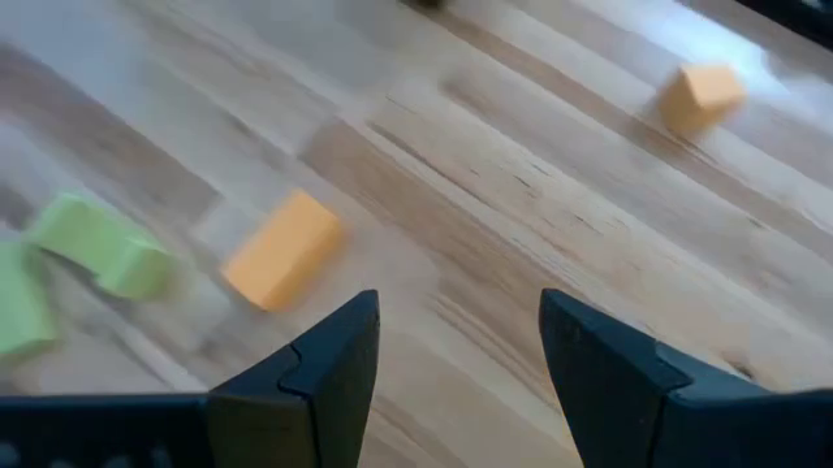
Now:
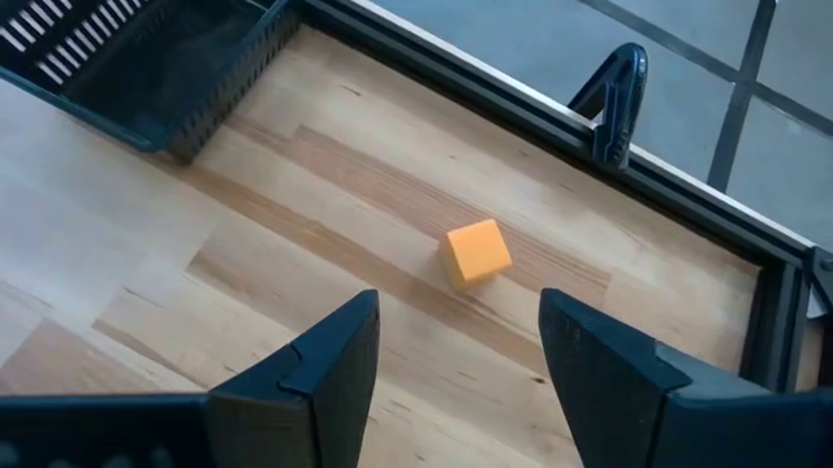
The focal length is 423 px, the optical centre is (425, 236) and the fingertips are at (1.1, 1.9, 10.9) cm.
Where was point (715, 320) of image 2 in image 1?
out of view
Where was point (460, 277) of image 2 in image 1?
[691, 106]
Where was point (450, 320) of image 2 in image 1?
[670, 160]
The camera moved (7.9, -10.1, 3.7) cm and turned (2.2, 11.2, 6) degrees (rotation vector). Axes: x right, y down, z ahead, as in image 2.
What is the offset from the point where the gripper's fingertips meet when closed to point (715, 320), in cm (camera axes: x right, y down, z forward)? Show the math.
Same point in image 1: out of view, so can't triangulate
Depth by eye ≈ 28.4 cm
Right of the camera ≈ 19.7 cm
Down from the camera ≈ 5.7 cm
From the fingertips = (right, down, depth) - fingertips = (19.7, 5.7, 28.4) - (1.1, 1.9, 10.9) = (18.6, 3.8, 17.5) cm
Between the fingers? no
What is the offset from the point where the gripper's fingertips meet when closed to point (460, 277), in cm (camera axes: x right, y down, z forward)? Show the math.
Same point in image 1: (691, 106)
Lens distortion: small
With the camera's turn undone = (691, 106) rotated by (-2.2, -11.2, -6) degrees = (573, 114)
Disparity in y = 114 - 277 = -163 px
Pixels from centre = 114 - 236 = -122 px
Depth = (focal length × move down - pixels from centre × move ahead) / disparity = (423 × (-10.1) - (-122) × 3.7) / (-163) = (-4272.3 - (-451.4)) / (-163) = -3820.9 / (-163) = 23.4 cm
Right of the camera = (x - centre x) × depth / focal length = (460 - 425) × 23.4 / 423 = 1.9 cm
Down from the camera = (y - centre y) × depth / focal length = (277 - 236) × 23.4 / 423 = 2.3 cm
From the fingertips = (right, down, depth) - fingertips = (1.9, 2.3, 23.4) - (1.1, 1.9, 10.9) = (0.8, 0.4, 12.5) cm
Between the fingers? no
